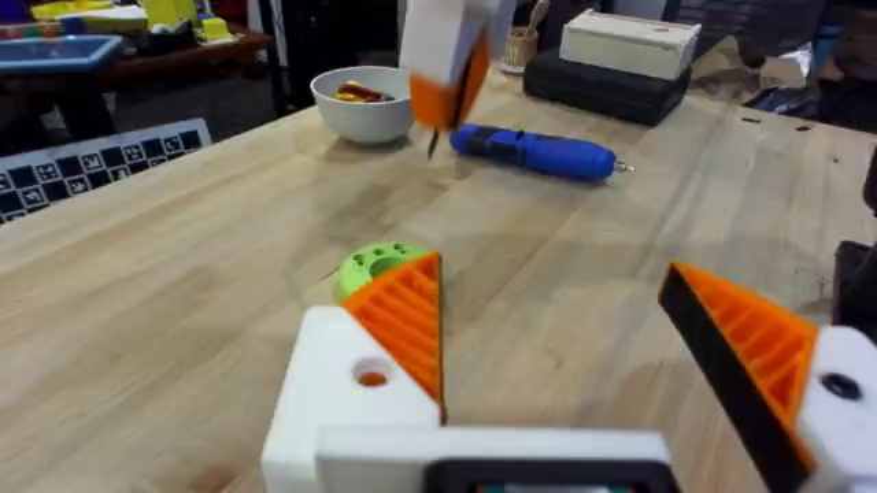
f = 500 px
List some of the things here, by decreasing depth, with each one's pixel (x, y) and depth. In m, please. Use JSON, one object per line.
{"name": "yellow container", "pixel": [214, 28], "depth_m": 1.492}
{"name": "checkered calibration board", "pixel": [39, 180], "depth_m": 1.216}
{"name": "blue tray", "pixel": [65, 54], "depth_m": 1.209}
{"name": "wooden cup", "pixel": [521, 47], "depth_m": 0.952}
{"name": "white box", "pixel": [647, 47], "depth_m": 0.764}
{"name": "black case", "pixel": [646, 100], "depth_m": 0.740}
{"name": "white bowl", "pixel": [362, 123], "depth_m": 0.623}
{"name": "blue electric screwdriver", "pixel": [551, 155], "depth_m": 0.597}
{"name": "black case", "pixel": [855, 264], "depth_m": 0.477}
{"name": "green plastic ring", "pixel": [366, 263], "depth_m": 0.434}

